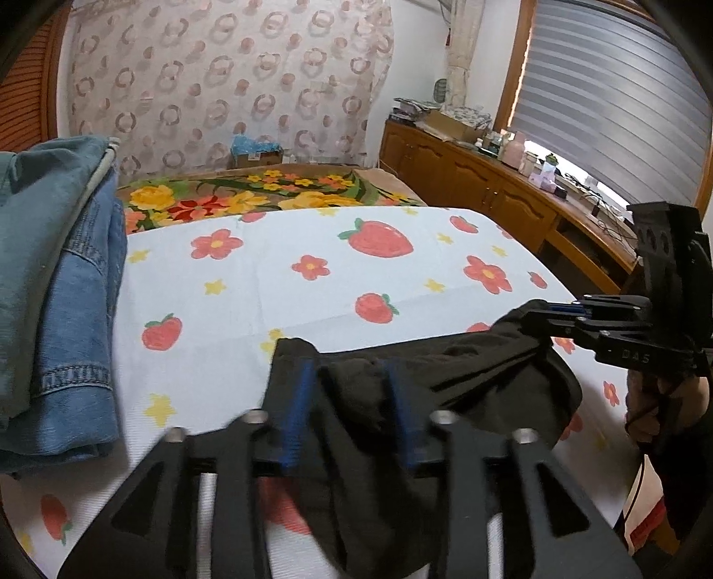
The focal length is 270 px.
I want to know how far the strawberry sheet located at 356,276 is from the camera. Answer in a sentence. From where the picture was taken, the strawberry sheet located at 356,276 is about 246 mm away.
Depth reading at pixel 322,108? Tell me briefly. Measured from the camera, pixel 322,108 is 1562 mm away.
At what distance from the camera does the wooden sideboard located at 512,196 appear? Answer in a sentence. The estimated depth of the wooden sideboard located at 512,196 from the camera is 1166 mm.
Which one is farther, camera-wise: pixel 494,151 or pixel 163,105? Answer in a sentence. Depth comparison of pixel 494,151 and pixel 163,105: the farther is pixel 494,151.
Can you tell me which is farther away, pixel 313,454 or pixel 496,307? Answer in a sentence. Between pixel 496,307 and pixel 313,454, the one that lies farther from the camera is pixel 496,307.
Work out which of pixel 161,364 and pixel 278,177 is closer to the camera. Answer in a sentence. When pixel 161,364 and pixel 278,177 are compared by distance to the camera, the closer is pixel 161,364.
how far is pixel 494,151 from pixel 313,454 in real life
Answer in a sentence. The vector from pixel 313,454 to pixel 494,151 has a length of 1932 mm.
